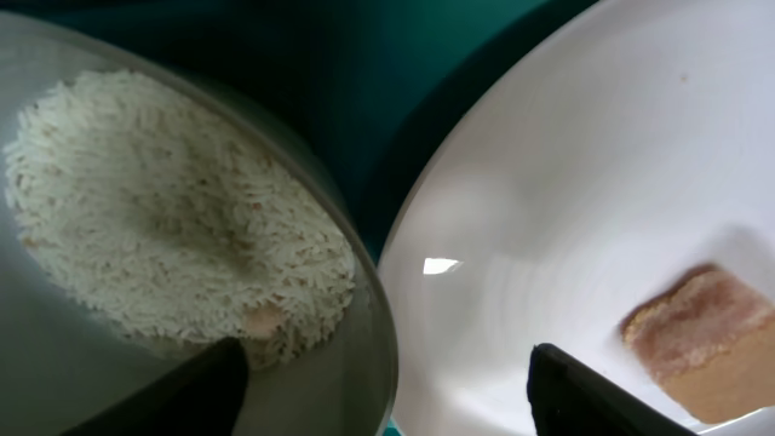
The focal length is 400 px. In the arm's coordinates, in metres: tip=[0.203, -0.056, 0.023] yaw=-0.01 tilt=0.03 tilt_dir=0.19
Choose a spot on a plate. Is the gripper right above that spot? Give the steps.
Plate: at (593, 188)
Where the gripper would land: (383, 309)
Offset right in the picture ≈ 0.057 m
Offset up in the picture ≈ 0.034 m
Picture right, in the arm's axes = (cos(yaw), sin(yaw)) = (cos(-0.01), sin(-0.01)) = (1.000, -0.010)
Picture up, in the arm's axes = (-sin(yaw), cos(yaw)) = (0.010, 1.000)
Move = offset right × picture right + offset up × picture up = 0.057 × (1.000, -0.010) + 0.034 × (0.010, 1.000) = (0.057, 0.033) m
Goal = tip + move = (0.203, -0.056) + (0.057, 0.033) = (0.260, -0.023) m
Length of the move = √(0.057² + 0.033²) = 0.066 m
Lined up (within 0.02 m)? 0.066 ≥ 0.02, so no
